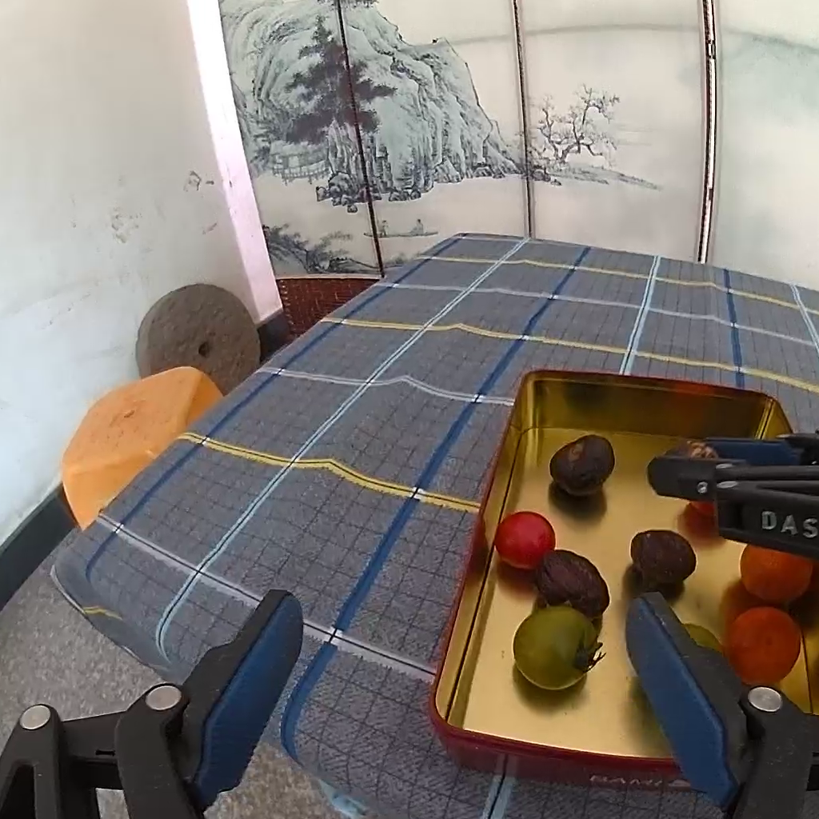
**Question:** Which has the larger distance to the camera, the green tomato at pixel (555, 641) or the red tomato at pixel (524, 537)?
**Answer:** the red tomato

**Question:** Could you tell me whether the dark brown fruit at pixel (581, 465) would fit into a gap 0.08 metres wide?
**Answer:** yes

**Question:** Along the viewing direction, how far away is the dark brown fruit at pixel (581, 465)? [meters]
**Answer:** 0.282 metres

